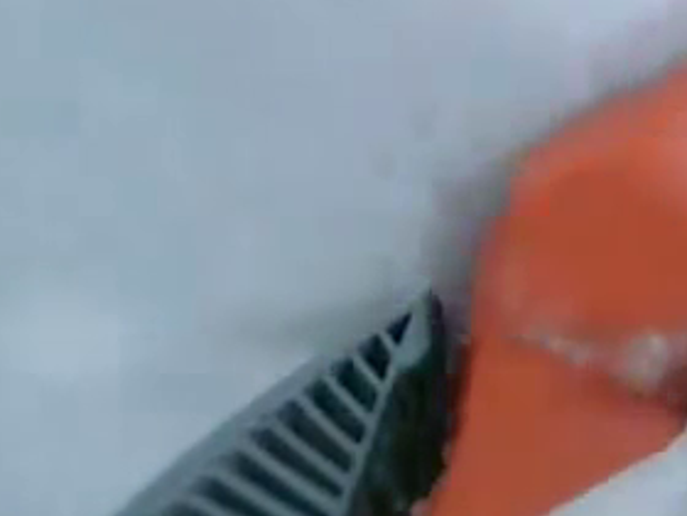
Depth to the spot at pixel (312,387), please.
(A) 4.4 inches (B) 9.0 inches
(A) 4.4 inches
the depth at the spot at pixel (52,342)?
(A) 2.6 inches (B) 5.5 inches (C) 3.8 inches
(B) 5.5 inches
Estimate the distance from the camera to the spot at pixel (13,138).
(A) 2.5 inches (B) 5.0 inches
(B) 5.0 inches
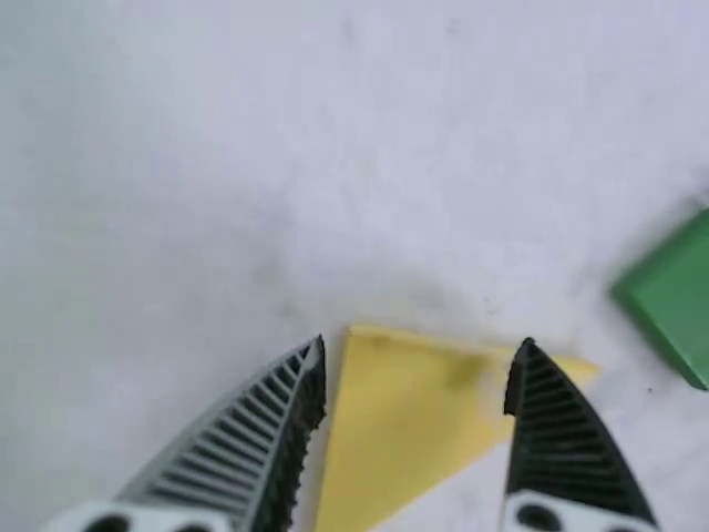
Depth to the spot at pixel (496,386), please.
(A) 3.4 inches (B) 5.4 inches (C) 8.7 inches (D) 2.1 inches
(B) 5.4 inches
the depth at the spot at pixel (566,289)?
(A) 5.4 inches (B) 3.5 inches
(A) 5.4 inches
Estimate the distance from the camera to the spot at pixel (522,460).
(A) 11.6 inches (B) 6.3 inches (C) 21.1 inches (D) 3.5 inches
(D) 3.5 inches
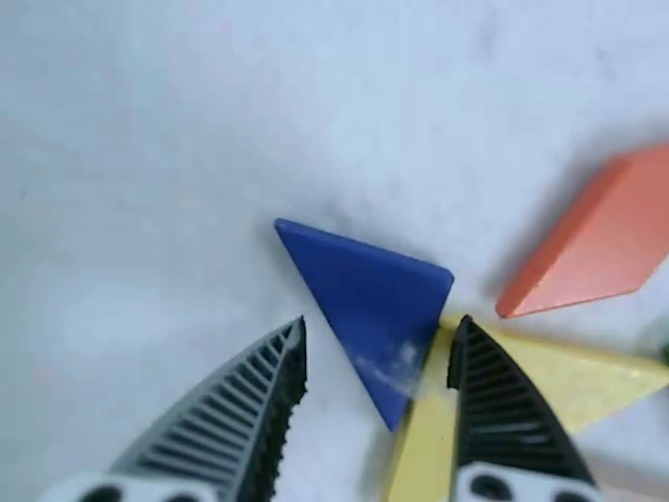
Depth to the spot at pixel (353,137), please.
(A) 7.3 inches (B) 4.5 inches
(B) 4.5 inches
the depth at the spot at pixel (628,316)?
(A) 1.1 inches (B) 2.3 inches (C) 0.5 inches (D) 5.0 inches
(D) 5.0 inches
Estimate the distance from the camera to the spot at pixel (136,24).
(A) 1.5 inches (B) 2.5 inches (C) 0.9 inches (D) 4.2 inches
(D) 4.2 inches
